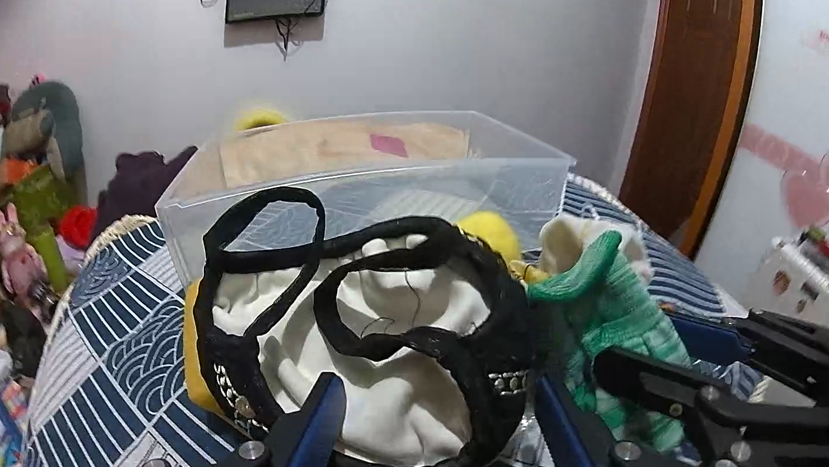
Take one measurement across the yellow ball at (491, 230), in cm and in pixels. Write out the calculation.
True size: about 3.5 cm
Endpoints: (470, 214), (521, 252)
Size in pixels = sqrt((521 - 470)^2 + (252 - 214)^2) = 64 px
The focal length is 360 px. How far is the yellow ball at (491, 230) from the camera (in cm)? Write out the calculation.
Distance = focal length * true size / size in pixels = 360 * 3.5 / 64 = 19.7 cm
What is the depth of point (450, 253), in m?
0.121
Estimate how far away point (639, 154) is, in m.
1.958
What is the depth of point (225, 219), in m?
0.119
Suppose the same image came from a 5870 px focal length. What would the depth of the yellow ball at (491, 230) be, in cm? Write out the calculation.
Distance = focal length * true size / size in pixels = 5870 * 3.5 / 64 = 321.0 cm
